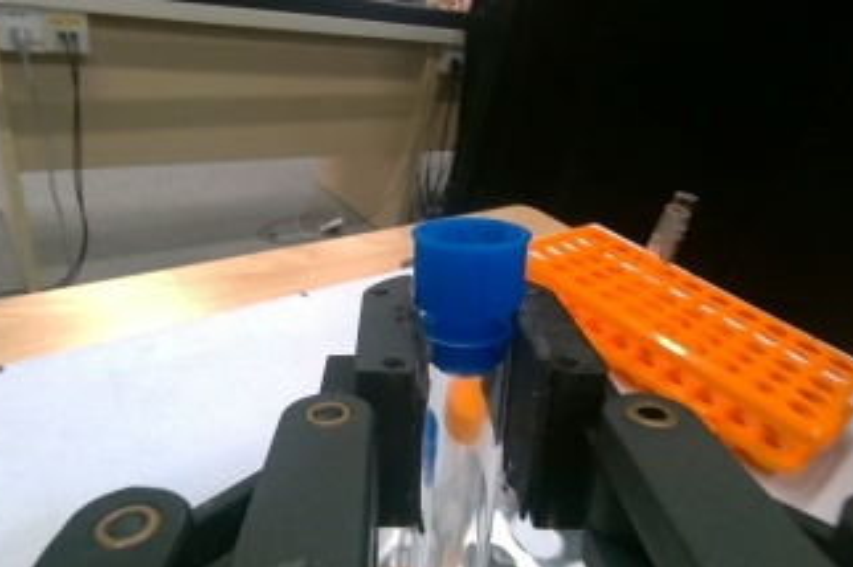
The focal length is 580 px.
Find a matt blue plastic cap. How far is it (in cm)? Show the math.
Location: (470, 250)
Edge pixels: (414, 295), (523, 295)
Size in pixels = 523 - 414 = 109 px
True size ≈ 1.8 cm
Distance = focal length * true size / size in pixels = 580 * 1.8 / 109 = 9.6 cm
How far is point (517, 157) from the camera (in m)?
1.483
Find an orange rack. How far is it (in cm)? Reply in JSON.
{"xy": [774, 390], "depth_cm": 35.2}
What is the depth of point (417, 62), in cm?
173.1
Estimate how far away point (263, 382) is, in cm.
35.1
